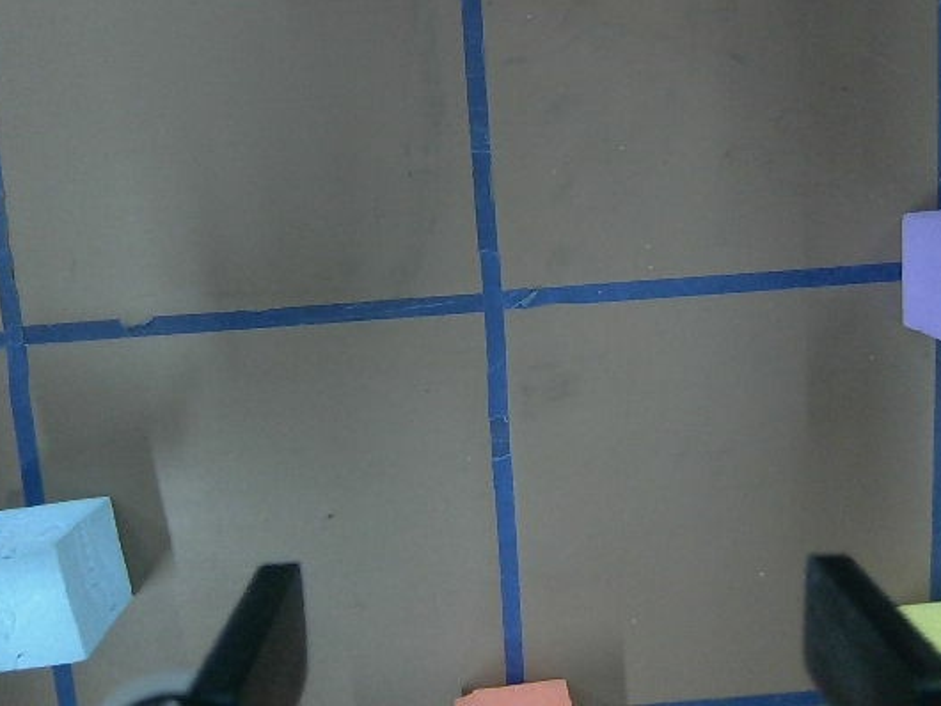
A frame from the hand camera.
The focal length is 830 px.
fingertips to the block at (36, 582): 0.314m
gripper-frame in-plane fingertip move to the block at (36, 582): left by 0.217m / down by 0.102m
